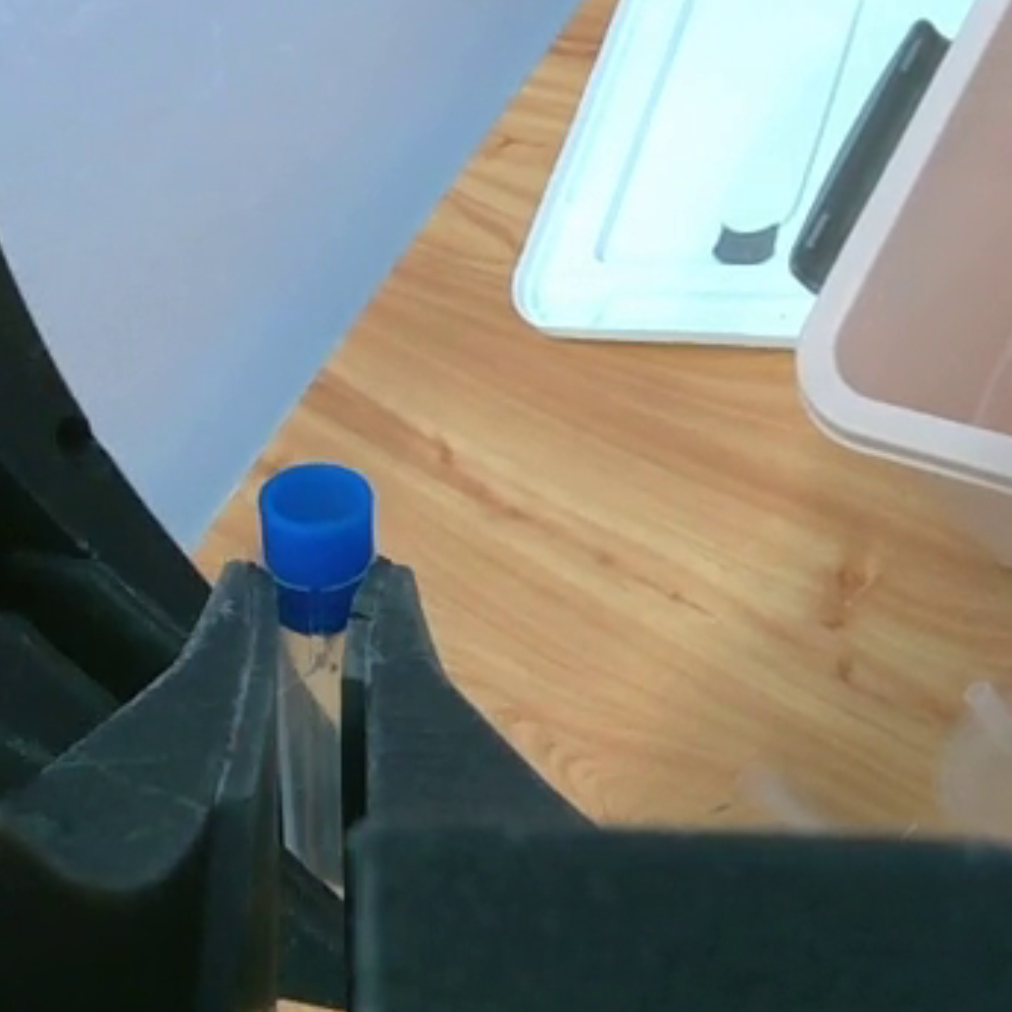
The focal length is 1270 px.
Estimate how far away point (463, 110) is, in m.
0.774
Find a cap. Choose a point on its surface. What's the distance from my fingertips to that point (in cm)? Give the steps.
Where the fingertips would meet: at (328, 603), depth: about 14.9 cm
Cap: at (319, 525), depth: about 13.5 cm
Forward = object depth - fingertip depth = 13.5 - 14.9 = -1.4 cm
Right of the fingertips: about 0.0 cm
Down from the fingertips: about -1.0 cm
Distance = sqrt(forward^2 + right^2 + down^2) = sqrt((-1.4)^2 + 0.0^2 + (-1.0)^2) = 1.7 cm
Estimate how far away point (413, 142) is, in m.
0.758
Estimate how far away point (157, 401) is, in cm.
70.9
